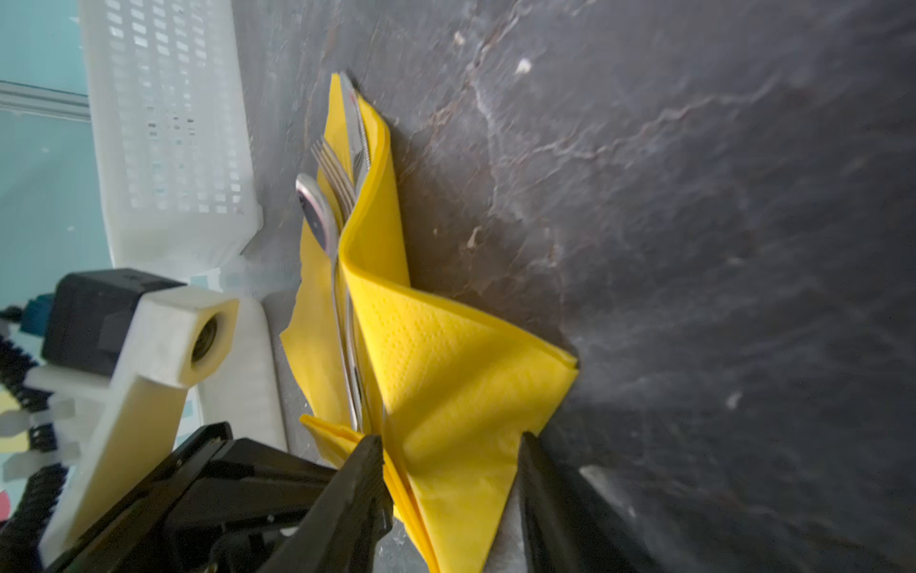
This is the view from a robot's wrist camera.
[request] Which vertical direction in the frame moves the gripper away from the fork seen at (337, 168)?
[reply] down
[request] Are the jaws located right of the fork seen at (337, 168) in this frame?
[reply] yes
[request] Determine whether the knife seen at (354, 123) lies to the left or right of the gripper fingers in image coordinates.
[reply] left
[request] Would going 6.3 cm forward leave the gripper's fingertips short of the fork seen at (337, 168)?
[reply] yes
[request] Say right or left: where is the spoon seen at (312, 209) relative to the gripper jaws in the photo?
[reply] left
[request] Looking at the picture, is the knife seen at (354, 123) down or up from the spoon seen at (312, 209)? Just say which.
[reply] up
